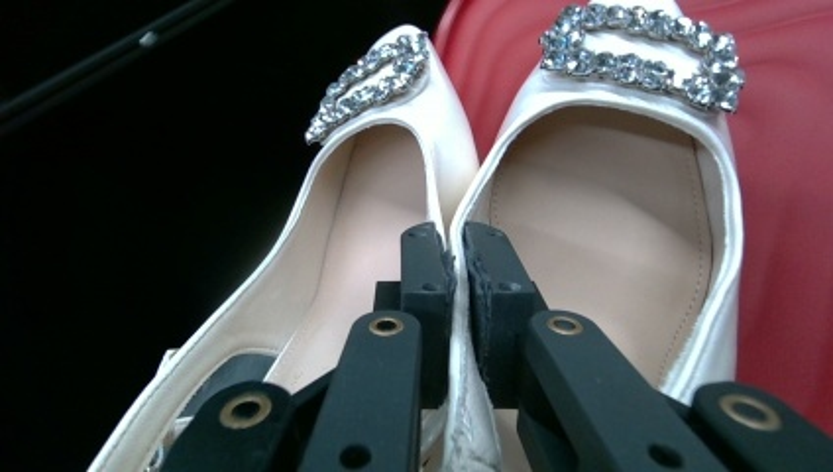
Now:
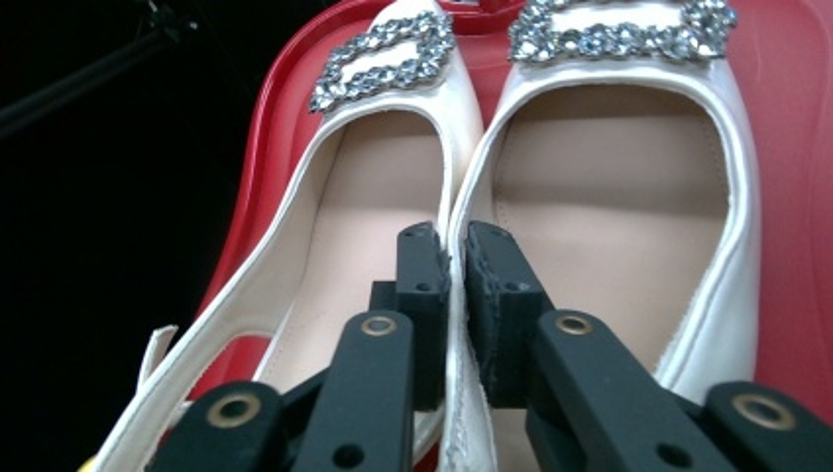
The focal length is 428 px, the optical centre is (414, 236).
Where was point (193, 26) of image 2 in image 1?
out of view
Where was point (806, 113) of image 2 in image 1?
out of view
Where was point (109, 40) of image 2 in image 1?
out of view
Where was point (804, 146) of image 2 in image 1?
out of view
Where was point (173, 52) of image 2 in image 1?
out of view
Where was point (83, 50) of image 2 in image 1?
out of view
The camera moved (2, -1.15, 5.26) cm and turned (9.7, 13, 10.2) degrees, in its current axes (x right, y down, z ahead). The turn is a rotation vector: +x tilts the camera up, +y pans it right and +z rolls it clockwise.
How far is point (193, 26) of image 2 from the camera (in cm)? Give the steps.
In image 1: out of view, so can't triangulate
Estimated depth: about 115.6 cm
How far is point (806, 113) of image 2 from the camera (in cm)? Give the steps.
In image 1: out of view, so can't triangulate
Estimated depth: about 13.6 cm
